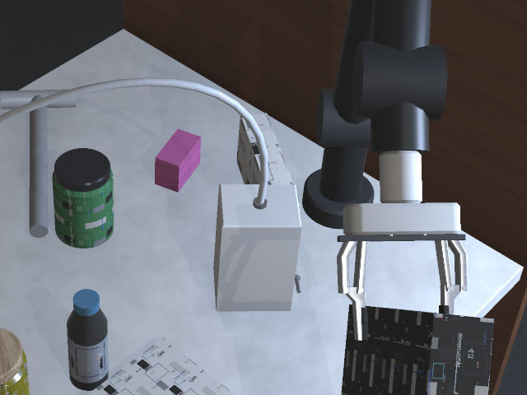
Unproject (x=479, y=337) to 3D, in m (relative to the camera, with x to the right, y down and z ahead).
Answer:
(0.188, 0.122, 1.093)

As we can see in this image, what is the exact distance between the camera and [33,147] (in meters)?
1.776

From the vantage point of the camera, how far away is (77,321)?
1432 mm

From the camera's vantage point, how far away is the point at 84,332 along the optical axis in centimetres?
143.4

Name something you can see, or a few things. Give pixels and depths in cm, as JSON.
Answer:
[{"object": "block", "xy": [177, 160], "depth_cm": 173.9}, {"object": "bottle", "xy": [87, 341], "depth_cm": 144.2}]

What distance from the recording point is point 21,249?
5.459ft

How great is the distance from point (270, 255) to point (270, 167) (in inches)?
7.18

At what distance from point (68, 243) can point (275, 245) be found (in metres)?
0.304

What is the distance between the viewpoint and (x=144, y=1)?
1.980 metres

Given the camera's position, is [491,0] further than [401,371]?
Yes

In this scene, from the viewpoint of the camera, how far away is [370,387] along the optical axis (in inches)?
49.17

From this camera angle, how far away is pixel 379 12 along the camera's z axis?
1235 millimetres

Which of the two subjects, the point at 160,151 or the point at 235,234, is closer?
the point at 235,234

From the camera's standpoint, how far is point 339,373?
1.552m

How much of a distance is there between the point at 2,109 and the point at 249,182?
39.9 cm

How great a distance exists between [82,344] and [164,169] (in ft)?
1.227

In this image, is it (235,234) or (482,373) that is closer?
(482,373)

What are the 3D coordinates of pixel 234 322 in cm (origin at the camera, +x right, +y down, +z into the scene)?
(-3.7, 15.9, 160.0)
